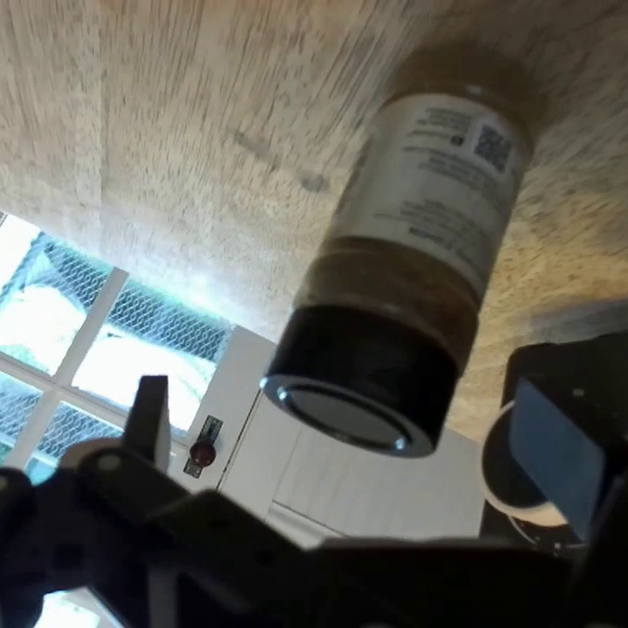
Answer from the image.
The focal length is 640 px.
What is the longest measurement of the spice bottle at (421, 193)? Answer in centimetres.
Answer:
around 11.0 cm
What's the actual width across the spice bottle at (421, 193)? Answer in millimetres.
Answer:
around 41 mm
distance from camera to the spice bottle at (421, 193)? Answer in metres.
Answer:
around 0.154 m
